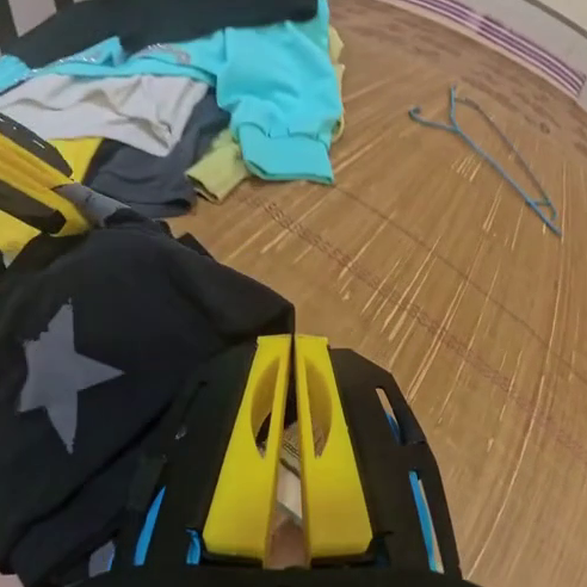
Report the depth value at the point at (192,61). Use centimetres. approximately 39.7 cm
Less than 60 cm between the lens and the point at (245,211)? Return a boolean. true
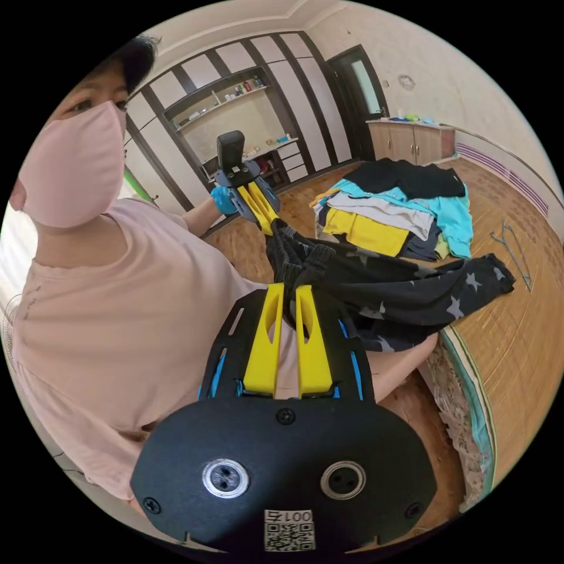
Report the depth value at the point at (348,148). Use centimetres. approximately 226.2 cm
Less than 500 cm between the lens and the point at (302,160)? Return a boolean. true
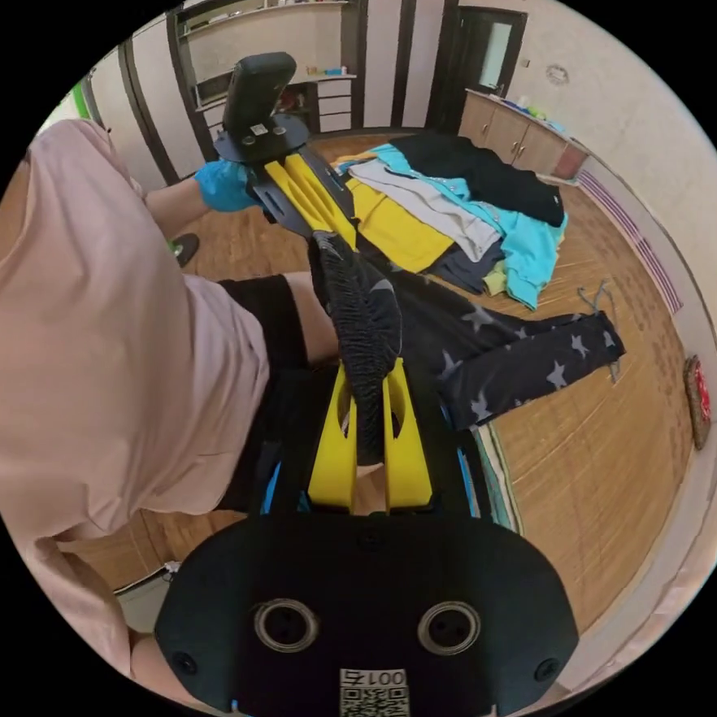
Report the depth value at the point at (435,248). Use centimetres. approximately 50.3 cm
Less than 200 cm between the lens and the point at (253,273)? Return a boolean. true
